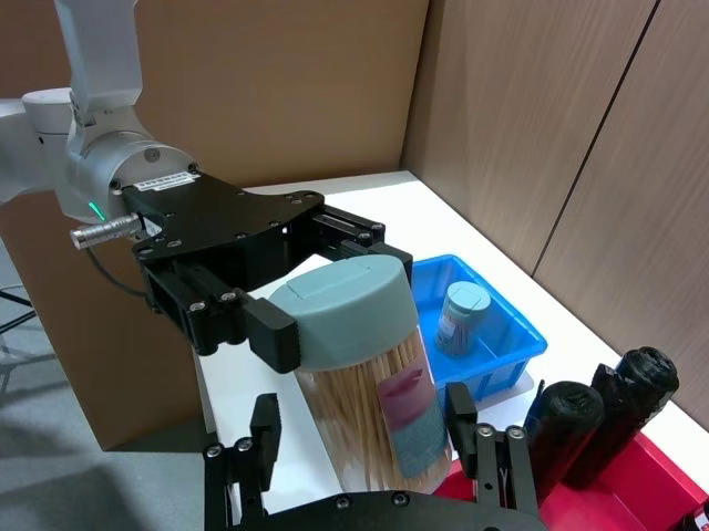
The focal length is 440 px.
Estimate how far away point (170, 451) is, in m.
1.04
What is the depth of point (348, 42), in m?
0.72
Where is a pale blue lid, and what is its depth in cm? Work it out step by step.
Location: (352, 309)
Edge pixels: (299, 330), (409, 289)
Size in pixels = √((409 - 299)² + (330 - 289)²) = 117 px
True size ≈ 3.7 cm
Distance from the camera = focal length · true size / size in pixels = 440 · 3.7 / 117 = 13.9 cm
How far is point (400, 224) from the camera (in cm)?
75.4
